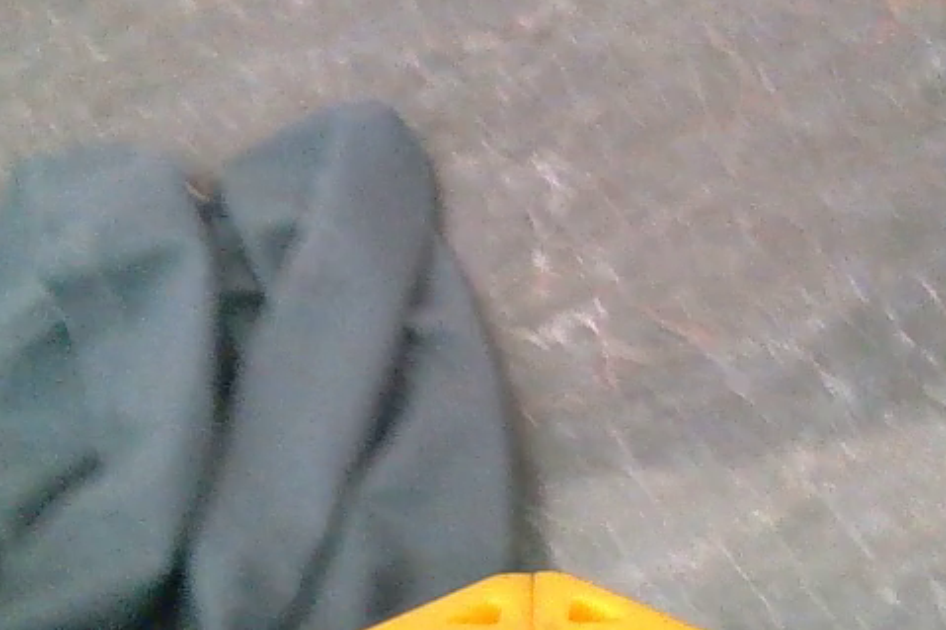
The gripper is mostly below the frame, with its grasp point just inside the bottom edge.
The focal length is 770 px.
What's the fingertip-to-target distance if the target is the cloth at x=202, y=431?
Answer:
20.2cm
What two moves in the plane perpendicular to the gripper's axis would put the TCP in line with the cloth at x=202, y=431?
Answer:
11.4cm to the left, then 7.5cm down
